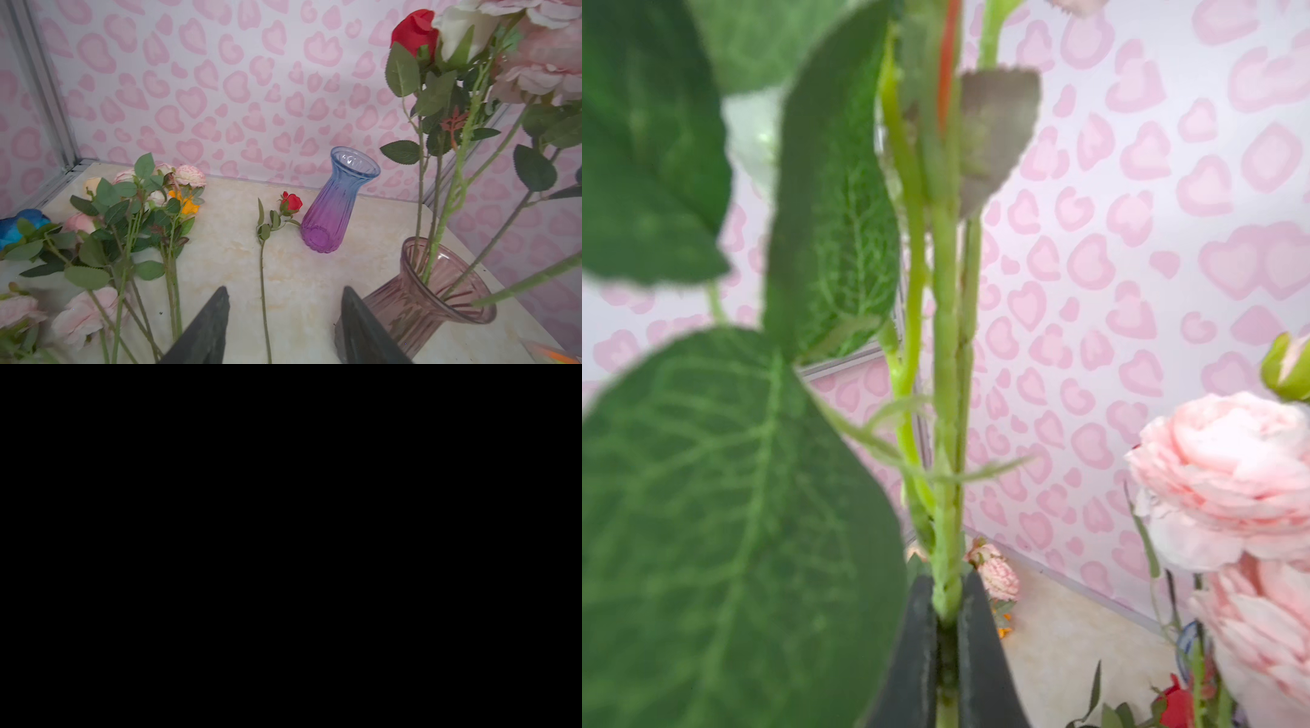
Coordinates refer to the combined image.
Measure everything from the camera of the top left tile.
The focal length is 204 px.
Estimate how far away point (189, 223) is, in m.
0.422
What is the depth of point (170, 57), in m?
0.465
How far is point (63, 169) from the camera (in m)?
0.513
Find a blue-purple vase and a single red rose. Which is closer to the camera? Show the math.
Blue-purple vase: pixel (336, 204), depth ≈ 42.0 cm
Single red rose: pixel (292, 202), depth ≈ 53.3 cm
Depths: 42.0 < 53.3
Answer: blue-purple vase
